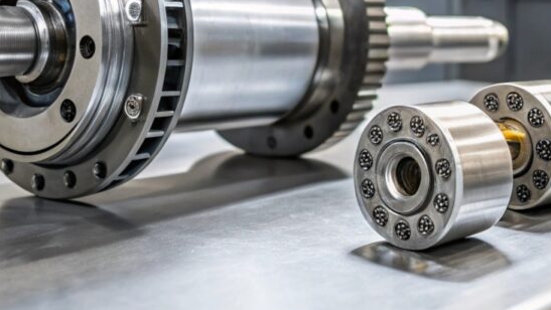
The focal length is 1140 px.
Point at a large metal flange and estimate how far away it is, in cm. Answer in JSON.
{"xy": [102, 42], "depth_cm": 96.7}
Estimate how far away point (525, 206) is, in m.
1.020
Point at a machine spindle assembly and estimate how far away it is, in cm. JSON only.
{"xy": [157, 42], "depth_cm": 97.9}
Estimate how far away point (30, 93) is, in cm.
104.9
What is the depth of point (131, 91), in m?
0.993
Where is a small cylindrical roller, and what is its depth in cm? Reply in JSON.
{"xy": [432, 173], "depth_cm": 90.0}
